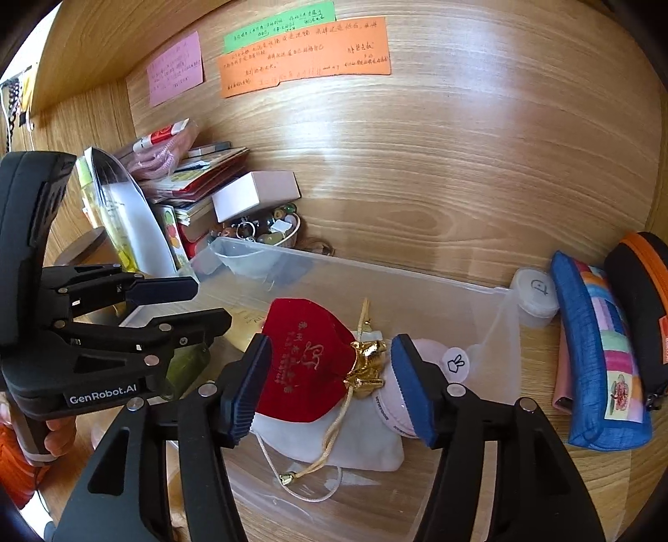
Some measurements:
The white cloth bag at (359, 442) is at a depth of 4.9 inches.
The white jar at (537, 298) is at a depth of 7.5 inches.
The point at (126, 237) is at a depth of 12.2 inches.
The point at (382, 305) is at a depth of 7.4 inches.
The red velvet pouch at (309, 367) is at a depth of 5.2 inches.
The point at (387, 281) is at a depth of 6.8 inches.
